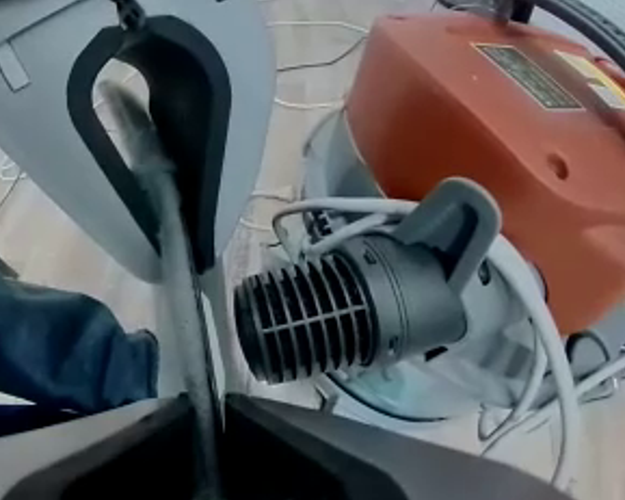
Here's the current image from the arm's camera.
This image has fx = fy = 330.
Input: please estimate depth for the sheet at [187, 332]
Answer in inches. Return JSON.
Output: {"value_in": 4.4}
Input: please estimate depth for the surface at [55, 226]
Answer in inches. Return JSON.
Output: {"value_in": 22.0}
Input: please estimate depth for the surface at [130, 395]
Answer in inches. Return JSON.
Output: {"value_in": 15.4}
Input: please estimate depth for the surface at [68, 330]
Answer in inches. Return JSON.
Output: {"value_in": 11.7}
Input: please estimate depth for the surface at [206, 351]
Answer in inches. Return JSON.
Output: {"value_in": 4.5}
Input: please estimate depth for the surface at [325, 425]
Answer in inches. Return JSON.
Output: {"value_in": 3.3}
